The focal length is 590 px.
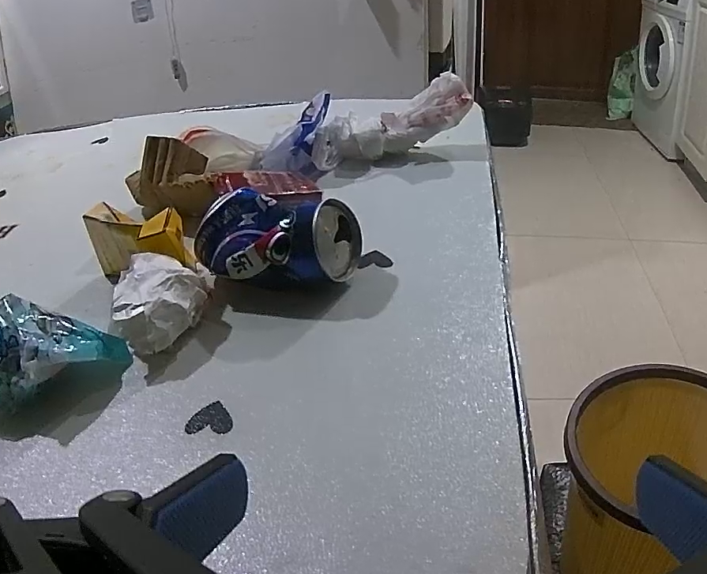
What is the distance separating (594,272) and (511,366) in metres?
1.571

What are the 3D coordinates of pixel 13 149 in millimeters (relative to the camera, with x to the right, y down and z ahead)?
(-566, -228, 836)

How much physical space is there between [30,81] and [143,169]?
1.239 meters

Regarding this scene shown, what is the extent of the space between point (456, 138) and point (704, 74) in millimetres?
2032

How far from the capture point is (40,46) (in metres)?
1.327

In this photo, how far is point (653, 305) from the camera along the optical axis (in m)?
1.576

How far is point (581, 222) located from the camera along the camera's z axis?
2.026 m

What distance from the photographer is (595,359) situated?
1.413 meters

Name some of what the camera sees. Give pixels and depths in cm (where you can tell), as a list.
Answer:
- table (363, 418): 29.9 cm
- red box (265, 181)
- teal printed wrapper (24, 347): 30.3 cm
- crushed blue can (276, 241): 37.0 cm
- crumpled white paper ball (158, 300): 34.5 cm

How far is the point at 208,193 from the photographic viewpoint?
47.7 centimetres

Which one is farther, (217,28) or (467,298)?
(217,28)

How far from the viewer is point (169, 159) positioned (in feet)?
1.580

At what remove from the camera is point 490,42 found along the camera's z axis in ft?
10.091

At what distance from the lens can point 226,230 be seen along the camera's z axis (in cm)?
40.0

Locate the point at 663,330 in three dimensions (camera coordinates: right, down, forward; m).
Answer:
(0.853, 0.114, 1.473)

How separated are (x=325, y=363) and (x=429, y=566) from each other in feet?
0.472

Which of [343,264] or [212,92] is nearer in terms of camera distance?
[343,264]

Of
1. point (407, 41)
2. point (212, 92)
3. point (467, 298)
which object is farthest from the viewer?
point (212, 92)
